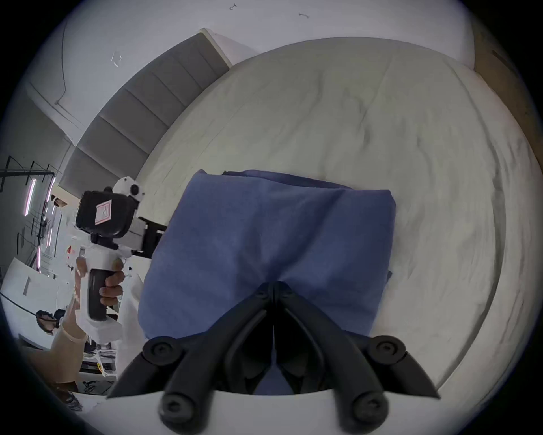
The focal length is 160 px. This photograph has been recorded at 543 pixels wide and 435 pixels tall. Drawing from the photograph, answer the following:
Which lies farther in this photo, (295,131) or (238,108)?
(238,108)

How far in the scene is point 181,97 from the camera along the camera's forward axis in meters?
0.586

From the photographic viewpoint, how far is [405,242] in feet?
0.334

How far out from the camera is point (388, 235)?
0.106 meters

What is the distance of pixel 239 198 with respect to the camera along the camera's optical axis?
15.7 centimetres

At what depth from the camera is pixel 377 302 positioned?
0.095 metres

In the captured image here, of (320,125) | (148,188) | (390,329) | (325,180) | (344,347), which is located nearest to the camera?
(344,347)

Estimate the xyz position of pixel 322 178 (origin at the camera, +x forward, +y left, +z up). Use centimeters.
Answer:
(15.6, -5.2, 4.0)

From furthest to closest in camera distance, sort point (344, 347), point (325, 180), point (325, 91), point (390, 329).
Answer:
point (325, 91) → point (325, 180) → point (390, 329) → point (344, 347)

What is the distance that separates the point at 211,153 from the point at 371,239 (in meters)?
0.281

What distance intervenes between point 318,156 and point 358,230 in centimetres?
9.6

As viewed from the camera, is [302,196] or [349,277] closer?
[349,277]

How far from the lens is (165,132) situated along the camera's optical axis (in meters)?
0.594

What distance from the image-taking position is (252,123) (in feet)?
0.825

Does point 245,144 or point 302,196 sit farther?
point 245,144

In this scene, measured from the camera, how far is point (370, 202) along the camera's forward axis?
4.62 inches

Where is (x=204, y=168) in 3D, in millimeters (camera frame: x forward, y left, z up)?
(258, 117, 86)

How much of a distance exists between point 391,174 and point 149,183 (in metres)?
0.558

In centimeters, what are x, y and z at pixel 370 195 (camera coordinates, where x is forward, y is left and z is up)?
(11.9, -8.4, 1.9)

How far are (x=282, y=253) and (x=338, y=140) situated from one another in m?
0.142

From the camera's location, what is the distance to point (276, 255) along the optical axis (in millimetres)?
136

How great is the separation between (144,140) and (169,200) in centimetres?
54.3

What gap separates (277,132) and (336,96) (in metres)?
0.120
